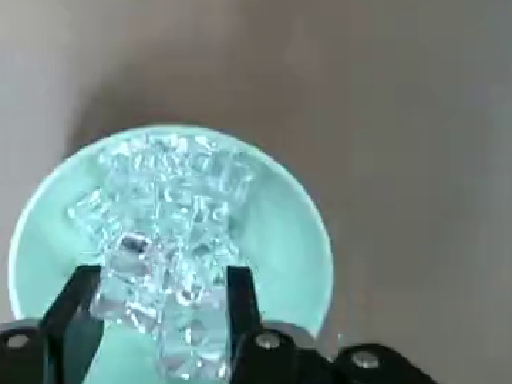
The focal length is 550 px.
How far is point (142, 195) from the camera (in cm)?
25.4
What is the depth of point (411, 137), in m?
0.272
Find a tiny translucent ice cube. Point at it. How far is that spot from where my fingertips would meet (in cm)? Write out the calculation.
Where the fingertips would meet: pixel (163, 293), depth ≈ 15.6 cm
Tiny translucent ice cube: pixel (192, 333), depth ≈ 15.3 cm
Ahead = object depth - fingertip depth = 15.3 - 15.6 = -0.3 cm
Right of the fingertips ≈ 0.8 cm
Down from the fingertips ≈ 1.0 cm
Total distance = sqrt(ahead^2 + right^2 + down^2) = sqrt((-0.3)^2 + 0.8^2 + 1.0^2) = 1.3 cm
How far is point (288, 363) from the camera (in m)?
0.101
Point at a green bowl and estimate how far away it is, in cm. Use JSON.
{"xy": [283, 241], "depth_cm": 25.5}
